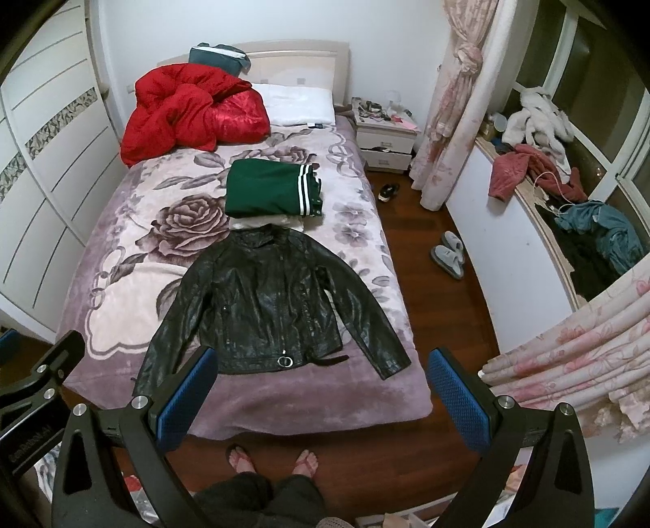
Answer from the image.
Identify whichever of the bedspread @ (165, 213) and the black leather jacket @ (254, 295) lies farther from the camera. bedspread
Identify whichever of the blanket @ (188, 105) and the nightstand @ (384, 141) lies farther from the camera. nightstand
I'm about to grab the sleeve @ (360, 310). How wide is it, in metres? 0.120
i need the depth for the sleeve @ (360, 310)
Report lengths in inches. 28.6
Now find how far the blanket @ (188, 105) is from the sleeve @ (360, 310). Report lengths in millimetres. 1403
